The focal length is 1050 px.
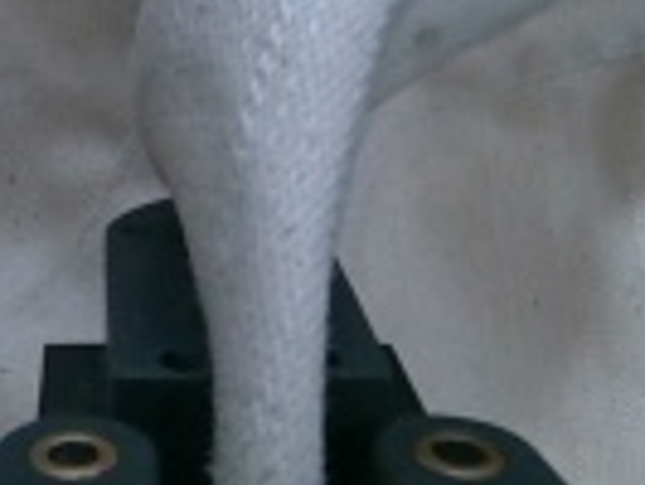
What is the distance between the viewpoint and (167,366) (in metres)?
0.086

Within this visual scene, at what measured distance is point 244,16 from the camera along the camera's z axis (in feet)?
0.286

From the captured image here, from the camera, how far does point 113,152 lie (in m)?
0.169

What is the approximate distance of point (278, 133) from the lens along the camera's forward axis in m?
0.086

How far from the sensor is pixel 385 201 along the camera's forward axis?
18.1 cm

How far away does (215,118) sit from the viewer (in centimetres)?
8.7

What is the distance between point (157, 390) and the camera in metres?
0.082
